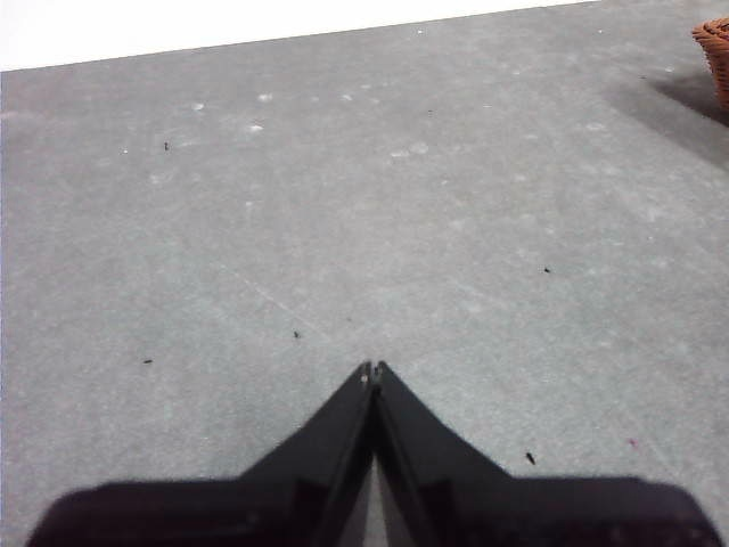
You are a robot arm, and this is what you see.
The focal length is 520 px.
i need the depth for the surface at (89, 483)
approx. 20.6 cm
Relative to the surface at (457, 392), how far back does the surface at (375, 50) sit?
approx. 39.7 cm
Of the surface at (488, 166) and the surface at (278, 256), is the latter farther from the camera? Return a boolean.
false
